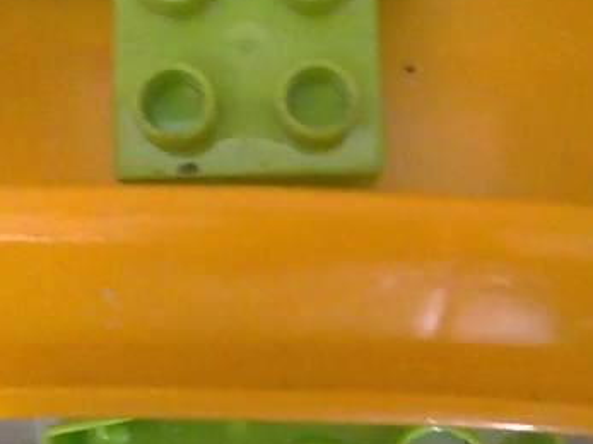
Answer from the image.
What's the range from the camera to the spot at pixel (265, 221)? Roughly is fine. ~5 cm
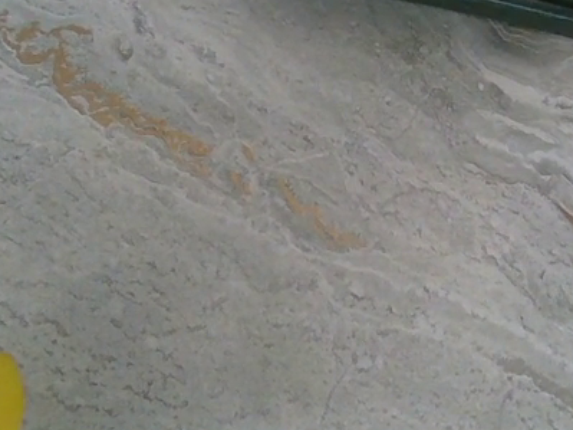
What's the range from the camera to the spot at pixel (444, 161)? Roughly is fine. ~19 cm
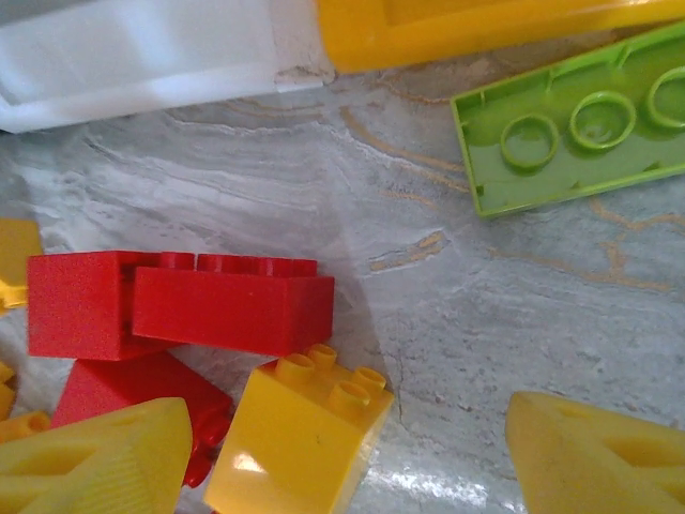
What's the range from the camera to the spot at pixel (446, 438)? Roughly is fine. ~12 cm
